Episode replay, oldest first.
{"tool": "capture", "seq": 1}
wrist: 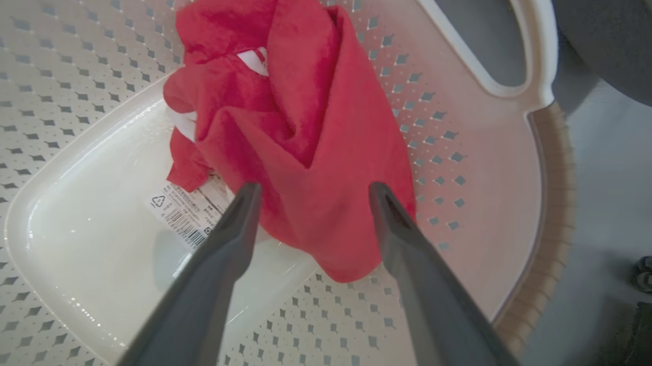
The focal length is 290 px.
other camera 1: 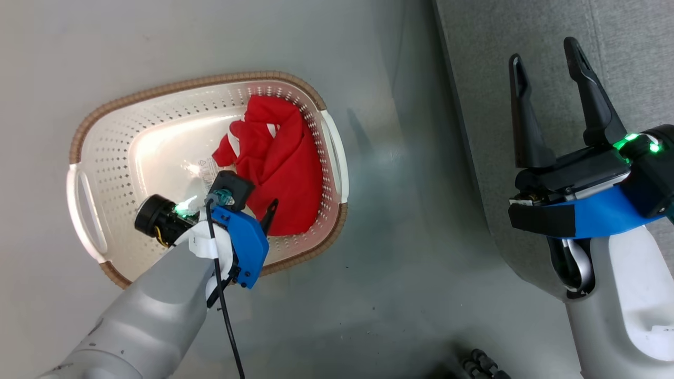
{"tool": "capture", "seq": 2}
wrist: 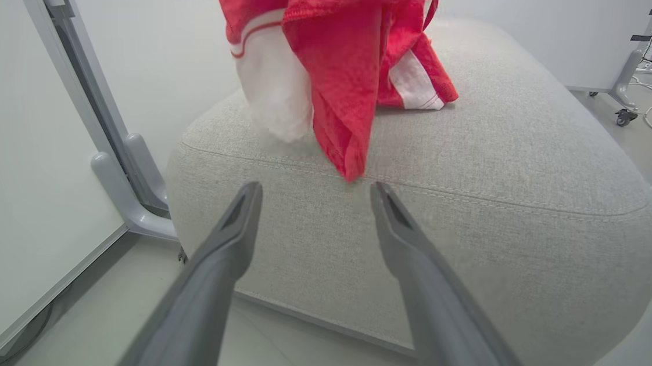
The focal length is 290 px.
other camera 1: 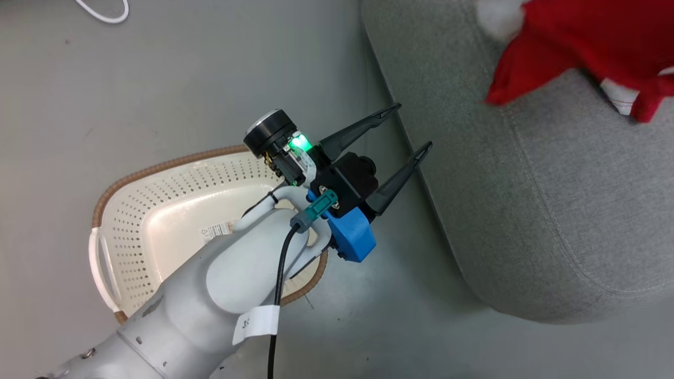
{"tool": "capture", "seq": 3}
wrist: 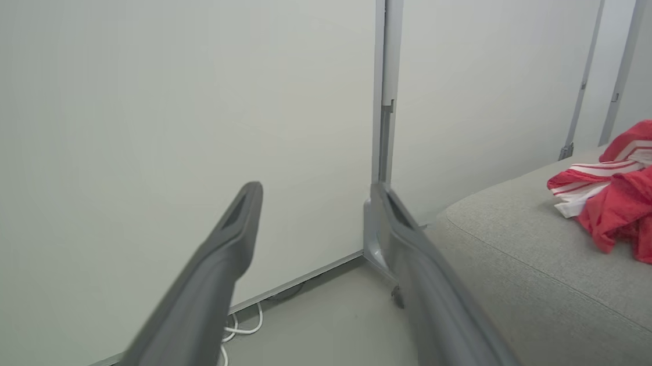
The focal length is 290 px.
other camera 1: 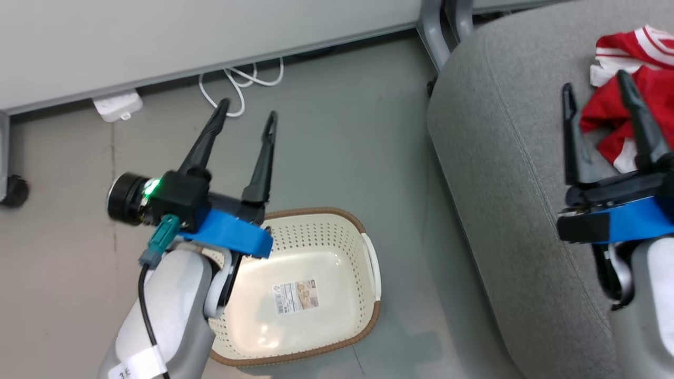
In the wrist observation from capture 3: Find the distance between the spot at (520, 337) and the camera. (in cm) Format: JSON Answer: {"value_cm": 38}
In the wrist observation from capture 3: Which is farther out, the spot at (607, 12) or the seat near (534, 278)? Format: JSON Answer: {"value": "spot at (607, 12)"}
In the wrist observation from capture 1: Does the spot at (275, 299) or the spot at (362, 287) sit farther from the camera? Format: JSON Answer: {"value": "spot at (275, 299)"}
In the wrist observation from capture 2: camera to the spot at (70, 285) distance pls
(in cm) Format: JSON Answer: {"value_cm": 57}
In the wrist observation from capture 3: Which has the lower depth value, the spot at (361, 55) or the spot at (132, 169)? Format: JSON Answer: {"value": "spot at (132, 169)"}
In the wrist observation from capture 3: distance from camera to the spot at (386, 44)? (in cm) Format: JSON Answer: {"value_cm": 66}
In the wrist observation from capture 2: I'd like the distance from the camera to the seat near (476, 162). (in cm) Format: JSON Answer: {"value_cm": 26}
